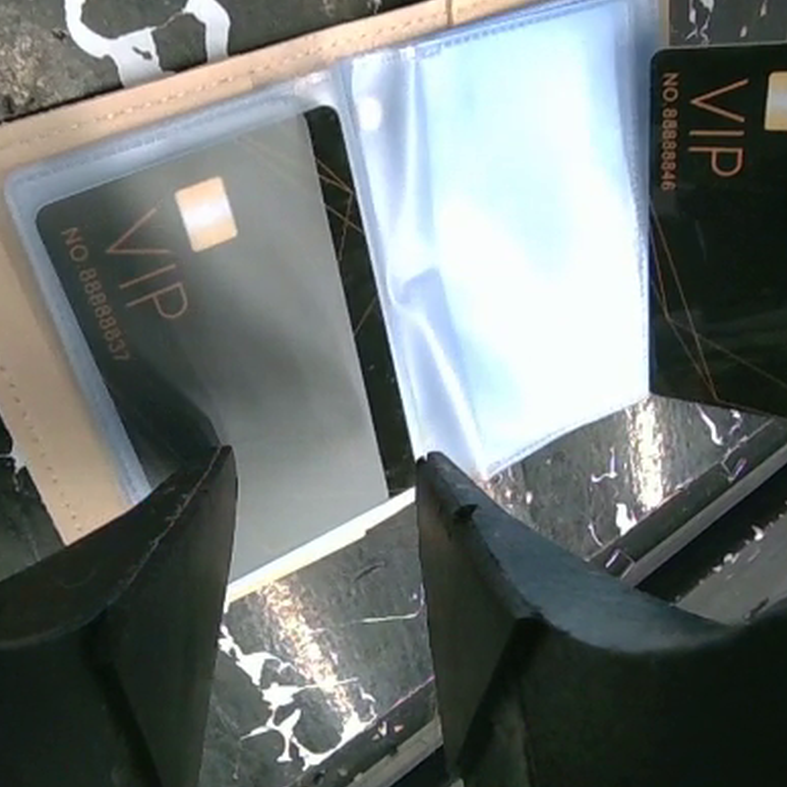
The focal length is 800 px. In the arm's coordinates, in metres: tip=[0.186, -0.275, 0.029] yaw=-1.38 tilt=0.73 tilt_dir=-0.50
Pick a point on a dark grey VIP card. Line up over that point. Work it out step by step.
Dark grey VIP card: pixel (214, 267)
Where the gripper would land: (285, 438)
Offset right in the image ≈ -0.014 m
Offset up in the image ≈ 0.036 m
Image right, in the arm's axes = (cos(yaw), sin(yaw)) = (cos(-1.38), sin(-1.38)) = (0.190, -0.982)
Image up, in the arm's axes = (-sin(yaw), cos(yaw)) = (0.982, 0.190)
Move = offset right * image right + offset up * image up = -0.014 * (0.190, -0.982) + 0.036 * (0.982, 0.190) = (0.033, 0.021) m
New position = tip + move = (0.186, -0.275) + (0.033, 0.021) = (0.219, -0.254) m
Distance to move = sqrt(0.033^2 + 0.021^2) = 0.039 m
Lined up already (within 0.02 m)? 0.039 >= 0.02, so no
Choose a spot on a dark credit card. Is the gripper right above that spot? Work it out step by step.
Dark credit card: pixel (761, 125)
Where the gripper would land: (285, 438)
Offset right in the image ≈ 0.083 m
Offset up in the image ≈ 0.062 m
Image right, in the arm's axes = (cos(yaw), sin(yaw)) = (cos(-1.38), sin(-1.38)) = (0.190, -0.982)
Image up, in the arm's axes = (-sin(yaw), cos(yaw)) = (0.982, 0.190)
Move = offset right * image right + offset up * image up = 0.083 * (0.190, -0.982) + 0.062 * (0.982, 0.190) = (0.077, -0.070) m
New position = tip + move = (0.186, -0.275) + (0.077, -0.070) = (0.263, -0.345) m
Distance to move = sqrt(0.077^2 + (-0.070)^2) = 0.104 m
Lined up (within 0.02 m)? 0.104 >= 0.02, so no
